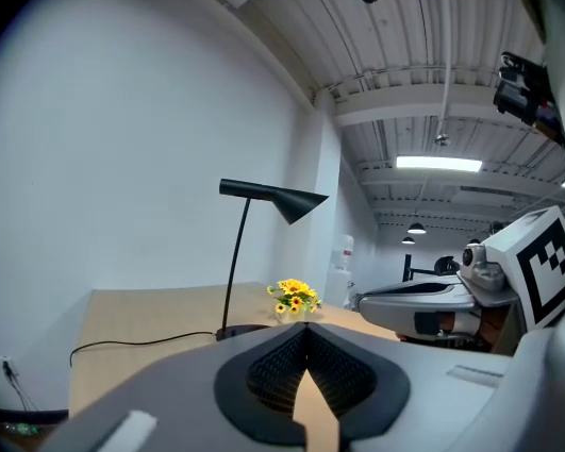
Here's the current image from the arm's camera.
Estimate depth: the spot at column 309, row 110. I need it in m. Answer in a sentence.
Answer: That's 1.57 meters.
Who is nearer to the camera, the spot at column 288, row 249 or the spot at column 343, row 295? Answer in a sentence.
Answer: The spot at column 288, row 249 is nearer.
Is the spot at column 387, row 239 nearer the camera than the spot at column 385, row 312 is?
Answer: no
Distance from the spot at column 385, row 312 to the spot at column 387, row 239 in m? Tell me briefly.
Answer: roughly 5.21 meters
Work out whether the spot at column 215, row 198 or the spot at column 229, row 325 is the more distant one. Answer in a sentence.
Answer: The more distant is the spot at column 215, row 198.
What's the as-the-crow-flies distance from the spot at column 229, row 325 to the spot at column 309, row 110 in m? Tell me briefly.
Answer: Approximately 1.99 meters.
